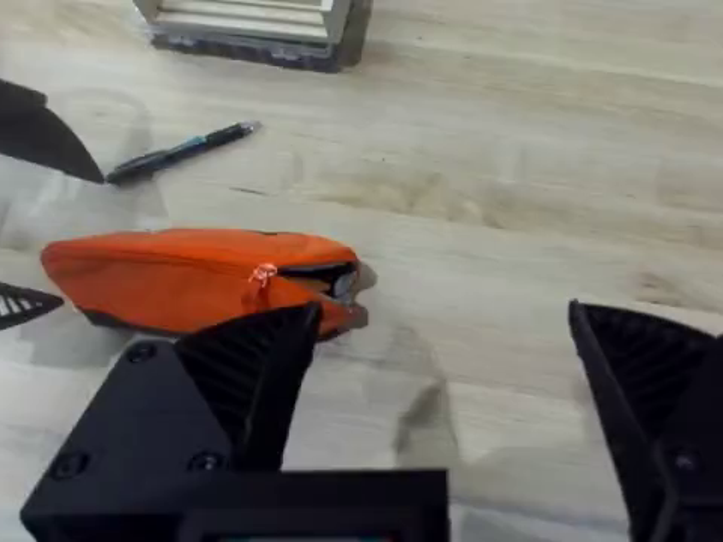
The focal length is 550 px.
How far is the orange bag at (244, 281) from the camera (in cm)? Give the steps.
Real size ~ 22.3 cm
Edges: (53, 280), (354, 283)
Apparent size = sqrt((354 - 53)**2 + (283 - 280)**2) = 301 px
Distance = focal length * real size / apparent size = 550 * 22.3 / 301 = 40.7 cm
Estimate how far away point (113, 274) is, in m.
0.394
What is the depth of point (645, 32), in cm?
55.1
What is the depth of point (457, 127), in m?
0.518
